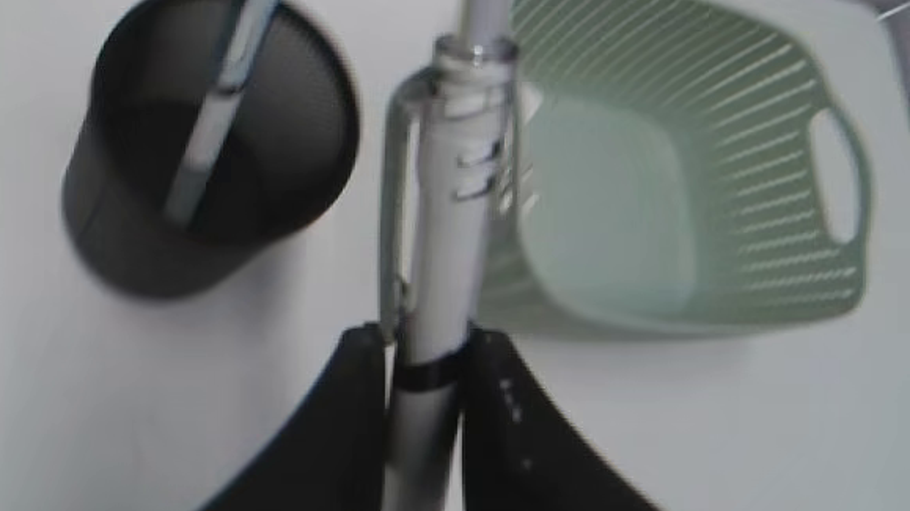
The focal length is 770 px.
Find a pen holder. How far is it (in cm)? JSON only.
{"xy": [121, 231], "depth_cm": 23.8}
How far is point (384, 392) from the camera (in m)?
0.10
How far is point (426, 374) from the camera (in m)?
0.11
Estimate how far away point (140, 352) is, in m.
0.29
